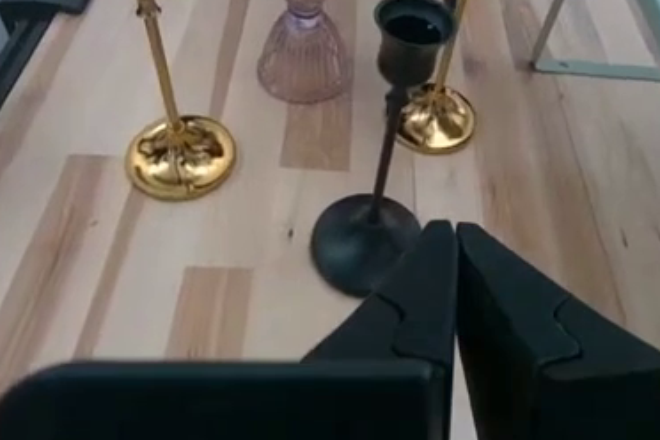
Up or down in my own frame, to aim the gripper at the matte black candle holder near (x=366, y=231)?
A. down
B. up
A.
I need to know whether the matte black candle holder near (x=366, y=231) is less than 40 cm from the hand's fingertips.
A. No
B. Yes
B.
